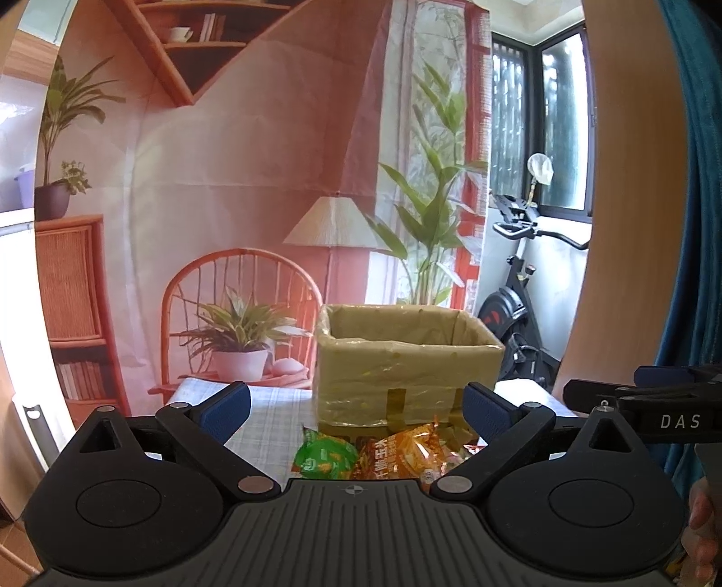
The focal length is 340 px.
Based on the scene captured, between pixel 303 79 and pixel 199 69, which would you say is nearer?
pixel 199 69

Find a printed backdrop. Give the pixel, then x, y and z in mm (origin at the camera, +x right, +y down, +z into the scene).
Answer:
[253,149], at (-222, -343, 668)

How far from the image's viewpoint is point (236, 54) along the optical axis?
0.57 metres

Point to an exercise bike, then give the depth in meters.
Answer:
[518,289], 1.539 meters

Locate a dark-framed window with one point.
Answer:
(536, 118)

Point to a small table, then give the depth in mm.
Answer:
(270, 408), 675 mm

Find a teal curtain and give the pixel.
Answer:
(695, 180)

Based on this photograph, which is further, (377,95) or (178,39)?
(377,95)

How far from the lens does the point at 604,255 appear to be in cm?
63.9

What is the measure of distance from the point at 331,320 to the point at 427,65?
2.440ft

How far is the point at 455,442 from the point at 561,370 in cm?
53.6

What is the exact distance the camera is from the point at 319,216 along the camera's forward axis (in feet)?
2.54

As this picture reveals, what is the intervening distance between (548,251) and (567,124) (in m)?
0.87

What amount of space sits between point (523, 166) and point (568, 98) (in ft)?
1.97

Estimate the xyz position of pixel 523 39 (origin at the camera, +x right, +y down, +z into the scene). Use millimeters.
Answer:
(1171, -1822, 1552)

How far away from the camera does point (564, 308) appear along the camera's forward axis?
1520mm

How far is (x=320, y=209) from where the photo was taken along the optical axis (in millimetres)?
769

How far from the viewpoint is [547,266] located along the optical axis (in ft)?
5.29

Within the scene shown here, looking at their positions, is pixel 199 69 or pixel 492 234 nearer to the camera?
pixel 199 69

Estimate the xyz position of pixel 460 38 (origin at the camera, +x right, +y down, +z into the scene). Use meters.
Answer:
(0.328, -0.817, 0.754)

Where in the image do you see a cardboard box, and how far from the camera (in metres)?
(406, 366), 0.491 metres

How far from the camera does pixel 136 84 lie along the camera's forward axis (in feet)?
1.67

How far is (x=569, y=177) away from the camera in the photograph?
5.292ft
